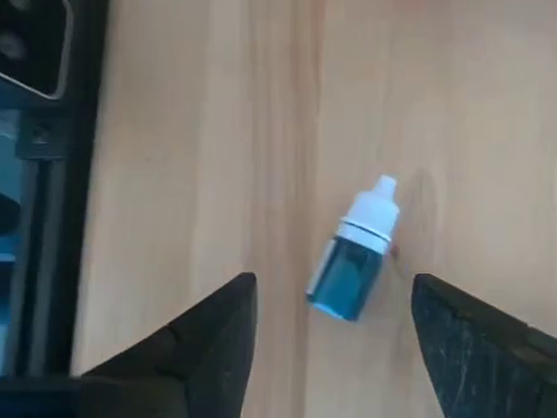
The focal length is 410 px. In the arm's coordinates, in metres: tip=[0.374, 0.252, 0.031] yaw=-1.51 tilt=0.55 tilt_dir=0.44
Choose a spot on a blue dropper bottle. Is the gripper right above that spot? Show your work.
Blue dropper bottle: at (351, 267)
Where the gripper would land: (350, 296)
Gap right in the image ≈ 0.000 m
Gap up in the image ≈ 0.008 m
Image right, in the arm's axes = (cos(yaw), sin(yaw)) = (cos(-1.51), sin(-1.51)) = (0.061, -0.998)
Image up, in the arm's axes = (-sin(yaw), cos(yaw)) = (0.998, 0.061)
Move = gap right · image right + gap up · image up = 0.000 · (0.061, -0.998) + 0.008 · (0.998, 0.061) = (0.008, 0.000) m
New position = tip + move = (0.374, 0.252) + (0.008, 0.000) = (0.382, 0.252) m
Distance to move = √(0.008² + 0.000²) = 0.008 m
Lined up (within 0.02 m)? 0.008 < 0.02, so yes
